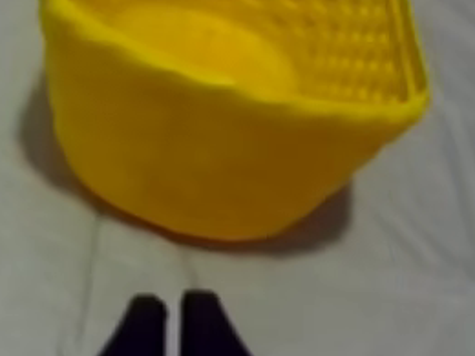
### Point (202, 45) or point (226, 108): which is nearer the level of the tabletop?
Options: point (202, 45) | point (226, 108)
point (202, 45)

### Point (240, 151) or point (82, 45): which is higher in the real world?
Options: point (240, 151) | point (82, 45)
point (82, 45)

